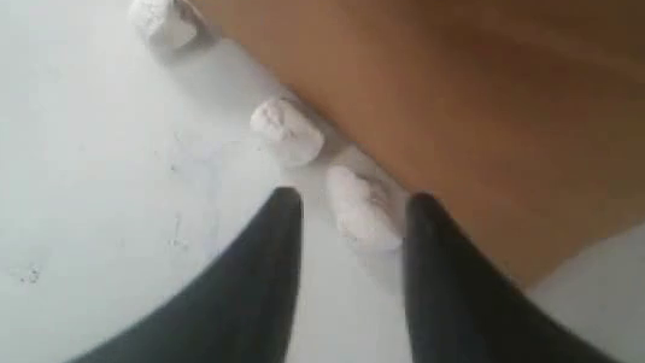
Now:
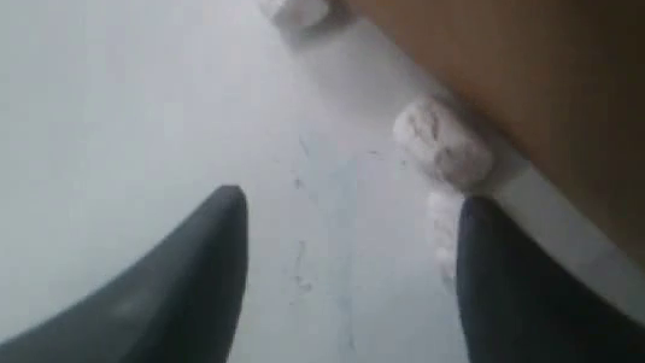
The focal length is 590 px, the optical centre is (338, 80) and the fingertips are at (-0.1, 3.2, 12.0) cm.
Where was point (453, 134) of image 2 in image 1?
[295, 121]
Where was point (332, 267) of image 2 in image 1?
[203, 231]
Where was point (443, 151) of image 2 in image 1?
[287, 132]
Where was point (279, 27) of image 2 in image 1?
[154, 46]
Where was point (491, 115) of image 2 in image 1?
[321, 104]
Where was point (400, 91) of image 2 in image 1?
[256, 93]
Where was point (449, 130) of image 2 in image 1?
[291, 119]
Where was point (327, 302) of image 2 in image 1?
[200, 257]
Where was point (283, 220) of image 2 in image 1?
[162, 199]
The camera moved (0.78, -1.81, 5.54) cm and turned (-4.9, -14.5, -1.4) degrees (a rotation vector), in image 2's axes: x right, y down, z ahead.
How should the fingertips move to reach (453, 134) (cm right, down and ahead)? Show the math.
Same point in image 1: (295, 121)
Lens distortion: small
Corrected for the turn = (295, 121) rotated by (4.9, 14.5, 1.4) degrees = (445, 71)
Parallax in y = 71 - 134 = -63 px
Pixels from centre = 71 - 80 = -9 px
Depth = (focal length * move down - pixels from centre * move ahead) / parallax = (590 * (-1.81) - (-9) * 5.54) / (-63) = (-1067.9 - (-49.86)) / (-63) = -1018.04 / (-63) = 16.2 cm
Right of the camera = (x - centre x) * depth / focal length = (453 - 338) * 16.2 / 590 = 3.2 cm
Down from the camera = (y - centre y) * depth / focal length = (134 - 80) * 16.2 / 590 = 1.5 cm
From the fingertips = (right, down, depth) - fingertips = (3.2, 1.5, 16.2) - (-0.1, 3.2, 12.0) = (3.3, -1.7, 4.2) cm
If I closed now, would that point be between the fingertips? no
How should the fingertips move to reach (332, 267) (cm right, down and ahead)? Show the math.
Same point in image 1: (203, 231)
Lens distortion: small
Corrected for the turn = (203, 231) rotated by (4.9, 14.5, 1.4) degrees = (353, 174)
Parallax in y = 174 - 267 = -93 px
Pixels from centre = 174 - 80 = 94 px
Depth = (focal length * move down - pixels from centre * move ahead) / parallax = (590 * (-1.81) - 94 * 5.54) / (-93) = (-1067.9 - 520.76) / (-93) = -1588.66 / (-93) = 17.1 cm
Right of the camera = (x - centre x) * depth / focal length = (332 - 338) * 17.1 / 590 = -0.2 cm
Down from the camera = (y - centre y) * depth / focal length = (267 - 80) * 17.1 / 590 = 5.4 cm
From the fingertips = (right, down, depth) - fingertips = (-0.2, 5.4, 17.1) - (-0.1, 3.2, 12.0) = (-0.1, 2.2, 5.1) cm
If I closed now, would that point be between the fingertips? no
